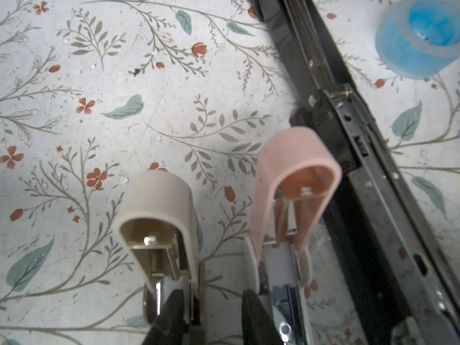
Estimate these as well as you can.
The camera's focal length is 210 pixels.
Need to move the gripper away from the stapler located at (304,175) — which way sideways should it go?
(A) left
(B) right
A
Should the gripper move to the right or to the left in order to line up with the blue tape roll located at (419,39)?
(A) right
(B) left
A
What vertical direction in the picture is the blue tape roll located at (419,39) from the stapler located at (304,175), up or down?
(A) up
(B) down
A
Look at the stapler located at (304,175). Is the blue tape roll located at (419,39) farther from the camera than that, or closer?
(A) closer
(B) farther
B
